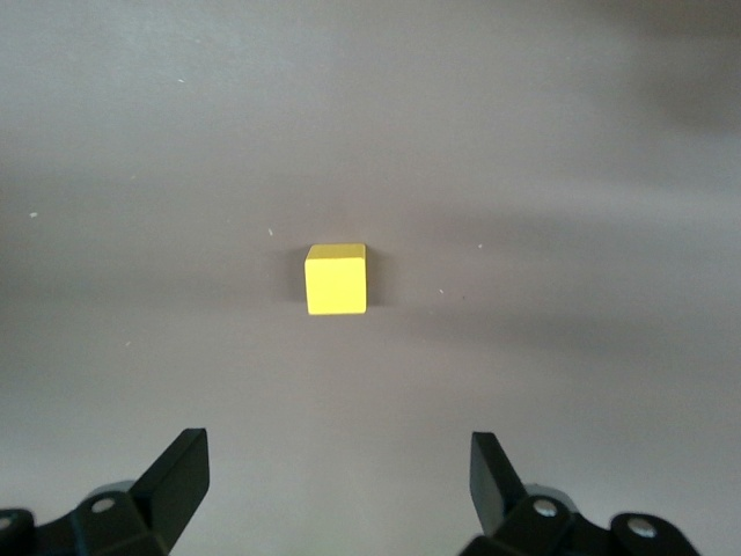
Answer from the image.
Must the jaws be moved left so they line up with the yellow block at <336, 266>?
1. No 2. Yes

2.

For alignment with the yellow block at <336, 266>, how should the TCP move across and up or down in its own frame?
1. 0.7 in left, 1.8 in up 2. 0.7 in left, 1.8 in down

1.

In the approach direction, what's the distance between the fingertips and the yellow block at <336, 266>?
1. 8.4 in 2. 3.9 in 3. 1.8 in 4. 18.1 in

1.

